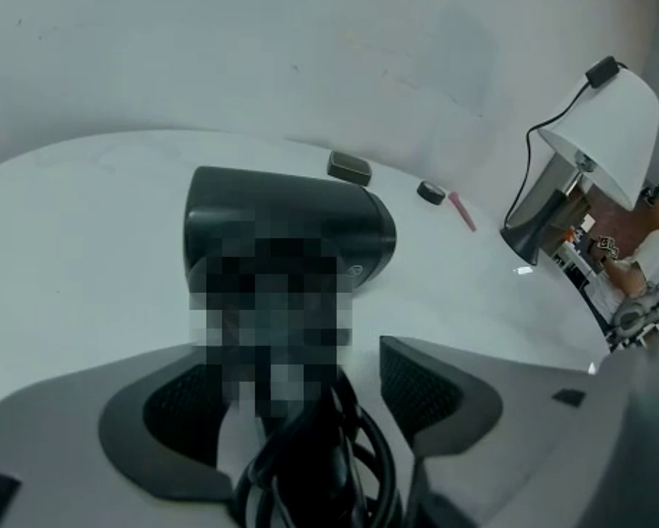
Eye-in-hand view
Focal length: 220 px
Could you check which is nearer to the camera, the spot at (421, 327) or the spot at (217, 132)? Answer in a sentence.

In this photo, of the spot at (421, 327) and the spot at (217, 132), the one closer to the camera is the spot at (421, 327).

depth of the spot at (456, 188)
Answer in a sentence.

Seen from the camera, the spot at (456, 188) lies at a depth of 535 mm.

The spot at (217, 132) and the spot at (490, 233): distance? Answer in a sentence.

Measured in 3D, the distance from the spot at (217, 132) to the spot at (490, 233) is 520 mm.

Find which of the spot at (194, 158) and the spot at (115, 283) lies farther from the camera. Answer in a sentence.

Of the spot at (194, 158) and the spot at (115, 283), the more remote from the camera is the spot at (194, 158).

